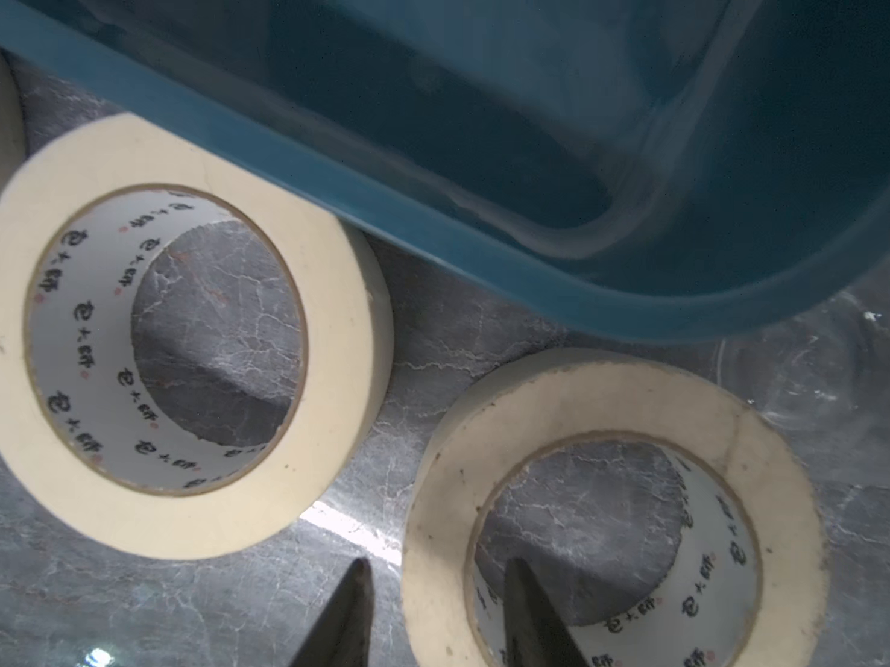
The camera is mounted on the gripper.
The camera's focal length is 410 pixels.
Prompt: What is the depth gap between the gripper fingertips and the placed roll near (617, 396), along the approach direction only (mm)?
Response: The placed roll near (617, 396): 29 millimetres.

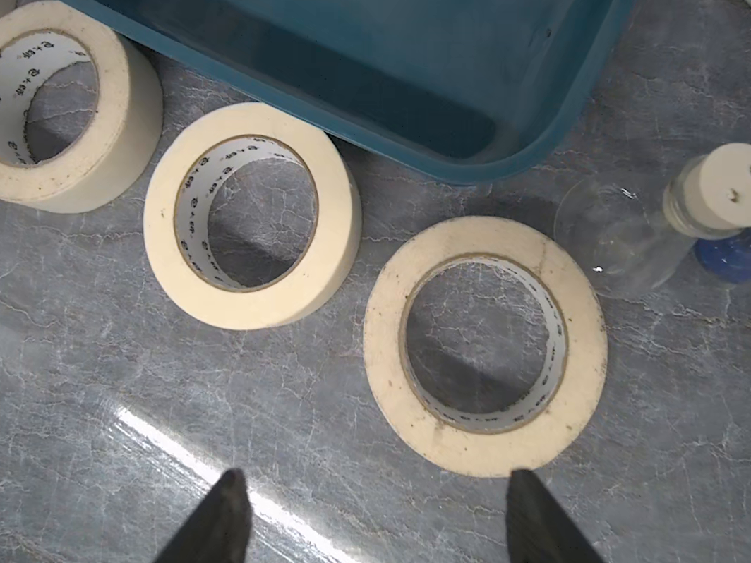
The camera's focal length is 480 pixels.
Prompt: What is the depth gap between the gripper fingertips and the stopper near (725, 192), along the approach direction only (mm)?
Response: The stopper near (725, 192): 80 millimetres.

